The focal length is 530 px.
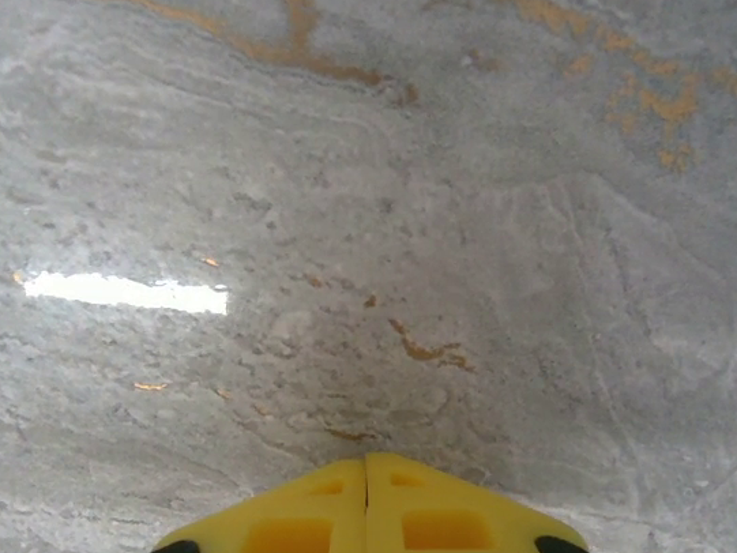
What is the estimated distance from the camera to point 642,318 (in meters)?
0.08

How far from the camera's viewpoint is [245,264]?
0.08m

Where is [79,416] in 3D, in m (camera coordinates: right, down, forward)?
(-0.051, 0.025, 0.092)

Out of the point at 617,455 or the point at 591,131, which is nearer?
the point at 591,131

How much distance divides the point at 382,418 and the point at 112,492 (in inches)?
2.10

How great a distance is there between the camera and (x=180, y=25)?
68mm

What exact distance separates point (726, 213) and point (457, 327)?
0.138 feet

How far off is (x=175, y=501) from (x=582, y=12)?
0.341 ft

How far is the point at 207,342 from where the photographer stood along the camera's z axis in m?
0.09

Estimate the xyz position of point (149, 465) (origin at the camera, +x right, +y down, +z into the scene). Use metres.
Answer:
(-0.040, 0.034, 0.096)

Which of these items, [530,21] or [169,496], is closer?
[530,21]

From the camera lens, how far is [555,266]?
0.08 meters

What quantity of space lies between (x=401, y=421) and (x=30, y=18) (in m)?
0.08

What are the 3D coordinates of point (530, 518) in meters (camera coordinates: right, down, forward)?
(0.021, 0.031, 0.068)

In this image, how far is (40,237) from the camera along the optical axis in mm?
79

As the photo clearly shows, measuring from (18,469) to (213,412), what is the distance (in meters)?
0.04

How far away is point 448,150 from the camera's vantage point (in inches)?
2.91

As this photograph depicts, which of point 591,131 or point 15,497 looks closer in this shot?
point 591,131

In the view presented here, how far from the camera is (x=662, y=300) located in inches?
3.23

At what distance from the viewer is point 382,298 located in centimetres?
8.3

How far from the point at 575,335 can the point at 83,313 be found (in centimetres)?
7.9
